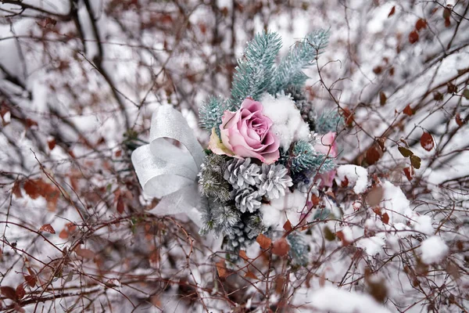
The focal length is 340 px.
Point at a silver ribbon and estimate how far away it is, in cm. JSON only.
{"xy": [170, 164], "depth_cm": 39.1}
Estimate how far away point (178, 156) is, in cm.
39.9
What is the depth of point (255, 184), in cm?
35.0
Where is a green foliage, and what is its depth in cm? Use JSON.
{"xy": [255, 68], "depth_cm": 34.6}
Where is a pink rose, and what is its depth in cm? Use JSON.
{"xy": [247, 134], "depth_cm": 33.0}
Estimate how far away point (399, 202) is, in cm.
34.4
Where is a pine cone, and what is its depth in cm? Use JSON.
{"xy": [273, 181], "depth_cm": 33.9}
